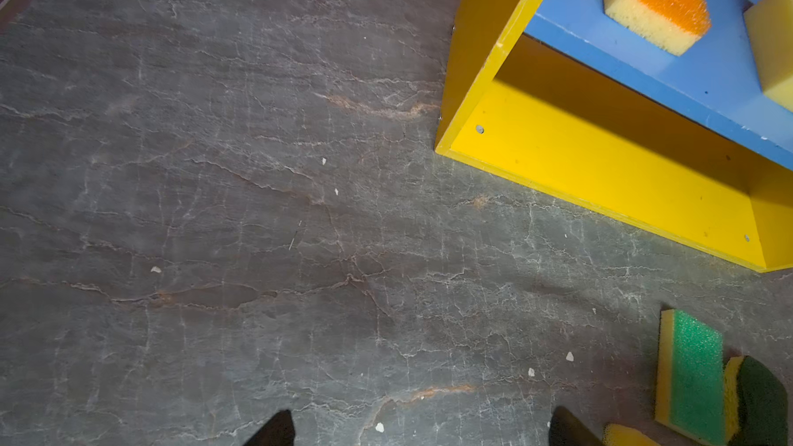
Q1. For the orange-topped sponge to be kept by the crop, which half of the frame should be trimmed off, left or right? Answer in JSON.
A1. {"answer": "left"}

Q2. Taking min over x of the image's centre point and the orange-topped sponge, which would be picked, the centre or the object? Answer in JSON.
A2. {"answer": "the centre"}

